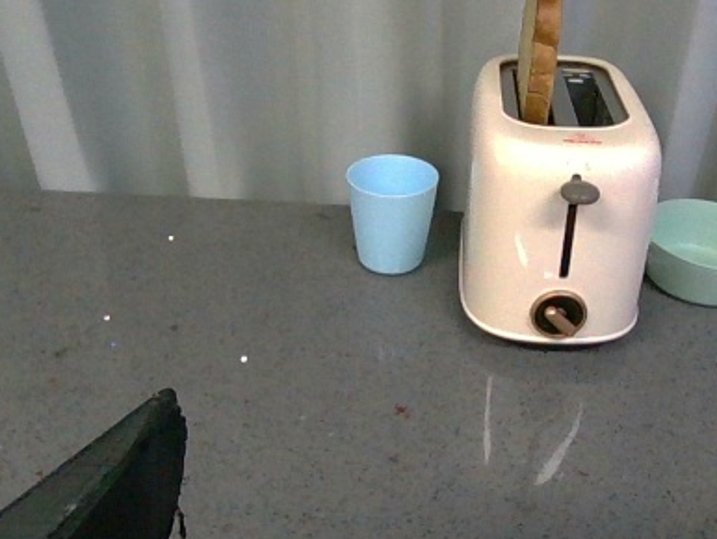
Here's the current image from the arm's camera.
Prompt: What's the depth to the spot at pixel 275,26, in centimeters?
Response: 68.8

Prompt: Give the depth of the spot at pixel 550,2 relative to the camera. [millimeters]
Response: 508

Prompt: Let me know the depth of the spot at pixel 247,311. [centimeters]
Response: 60.2

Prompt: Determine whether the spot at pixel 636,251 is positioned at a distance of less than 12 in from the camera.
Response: No.

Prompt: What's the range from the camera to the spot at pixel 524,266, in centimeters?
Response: 50.8

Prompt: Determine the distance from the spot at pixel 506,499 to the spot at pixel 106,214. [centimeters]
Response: 49.4

